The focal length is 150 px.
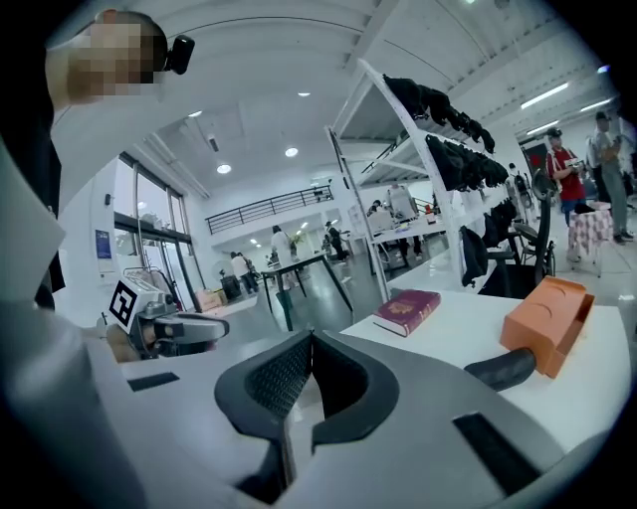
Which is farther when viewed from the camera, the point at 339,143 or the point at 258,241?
the point at 258,241

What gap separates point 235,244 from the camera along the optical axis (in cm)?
502.9

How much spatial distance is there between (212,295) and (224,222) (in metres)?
2.673

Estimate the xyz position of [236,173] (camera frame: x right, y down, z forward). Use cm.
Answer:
(-317.7, -325.2, 511.7)

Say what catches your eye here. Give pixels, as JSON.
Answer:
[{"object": "box", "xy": [546, 321]}, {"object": "case", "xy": [508, 371]}]

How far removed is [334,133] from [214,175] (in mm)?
6075

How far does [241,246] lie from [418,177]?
211.63 inches

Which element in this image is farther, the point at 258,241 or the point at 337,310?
the point at 258,241

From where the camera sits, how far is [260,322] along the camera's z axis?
2126mm

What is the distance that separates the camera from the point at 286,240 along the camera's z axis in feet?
11.394

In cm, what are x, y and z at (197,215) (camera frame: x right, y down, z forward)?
(-448.3, -151.1, 469.7)

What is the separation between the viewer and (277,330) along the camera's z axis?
1728mm

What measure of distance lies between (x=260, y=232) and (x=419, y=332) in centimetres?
553.5

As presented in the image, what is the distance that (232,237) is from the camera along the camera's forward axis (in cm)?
499.7

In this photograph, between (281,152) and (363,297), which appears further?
(281,152)

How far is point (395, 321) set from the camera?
420 millimetres

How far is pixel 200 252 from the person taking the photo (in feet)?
15.288

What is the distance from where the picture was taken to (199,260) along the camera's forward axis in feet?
15.194
